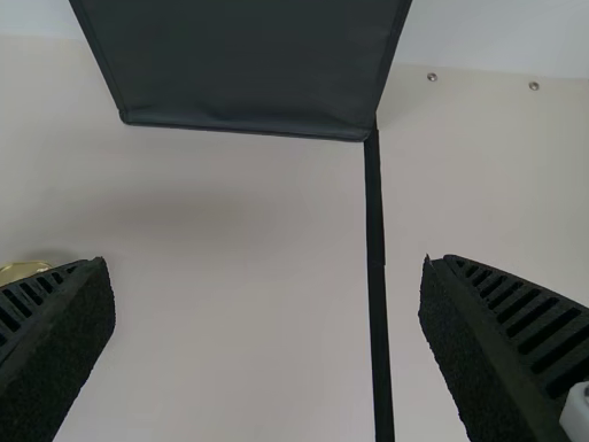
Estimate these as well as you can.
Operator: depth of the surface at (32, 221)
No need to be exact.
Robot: Roughly 47 centimetres.
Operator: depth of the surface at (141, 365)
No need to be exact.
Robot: Roughly 41 centimetres.
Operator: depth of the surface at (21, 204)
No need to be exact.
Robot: Roughly 48 centimetres.
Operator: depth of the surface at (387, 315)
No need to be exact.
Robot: Roughly 45 centimetres.
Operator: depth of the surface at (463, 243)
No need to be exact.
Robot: Roughly 49 centimetres.
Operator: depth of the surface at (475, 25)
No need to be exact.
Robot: Roughly 56 centimetres.
